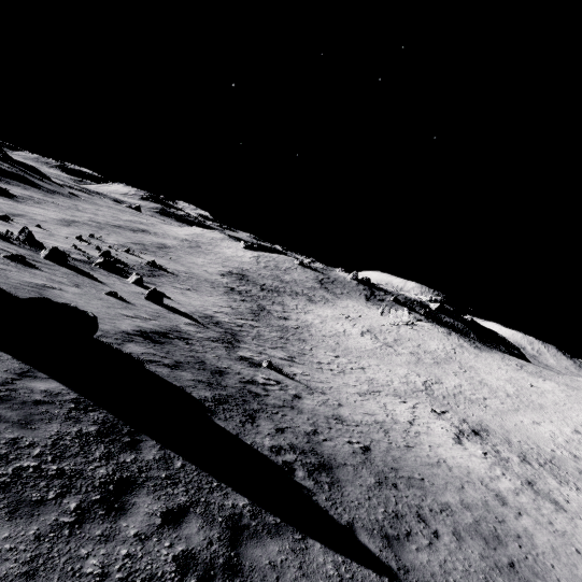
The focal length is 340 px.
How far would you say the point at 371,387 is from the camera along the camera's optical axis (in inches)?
1106

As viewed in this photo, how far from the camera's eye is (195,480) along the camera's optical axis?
7.27m

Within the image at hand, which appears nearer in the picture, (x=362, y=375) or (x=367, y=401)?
(x=367, y=401)

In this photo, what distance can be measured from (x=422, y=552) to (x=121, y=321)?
14697 mm

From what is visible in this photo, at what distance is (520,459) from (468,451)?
376cm

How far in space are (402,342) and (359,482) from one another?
44.8 meters

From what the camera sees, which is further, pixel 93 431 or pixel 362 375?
pixel 362 375

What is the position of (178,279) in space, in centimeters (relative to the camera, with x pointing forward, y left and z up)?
(4965, 1590, 163)

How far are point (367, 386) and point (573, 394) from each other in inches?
1106

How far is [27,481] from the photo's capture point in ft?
17.9

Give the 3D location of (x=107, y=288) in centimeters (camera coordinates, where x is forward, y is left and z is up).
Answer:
(2524, 1307, 13)

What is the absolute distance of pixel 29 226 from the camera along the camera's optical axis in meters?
50.0

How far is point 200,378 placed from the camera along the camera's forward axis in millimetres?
13426

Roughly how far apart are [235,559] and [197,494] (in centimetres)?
146

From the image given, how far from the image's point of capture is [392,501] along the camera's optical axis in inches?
404

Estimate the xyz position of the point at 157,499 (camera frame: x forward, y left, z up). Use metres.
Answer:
(6.30, 2.31, -3.65)

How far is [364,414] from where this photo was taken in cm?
1886

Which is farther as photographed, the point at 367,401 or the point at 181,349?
the point at 367,401

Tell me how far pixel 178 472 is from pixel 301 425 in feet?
21.8

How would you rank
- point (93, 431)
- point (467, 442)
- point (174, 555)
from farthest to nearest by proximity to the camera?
1. point (467, 442)
2. point (93, 431)
3. point (174, 555)

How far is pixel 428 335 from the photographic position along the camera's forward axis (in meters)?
58.4

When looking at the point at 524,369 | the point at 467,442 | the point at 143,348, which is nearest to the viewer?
the point at 143,348

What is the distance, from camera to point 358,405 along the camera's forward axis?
20.8 meters
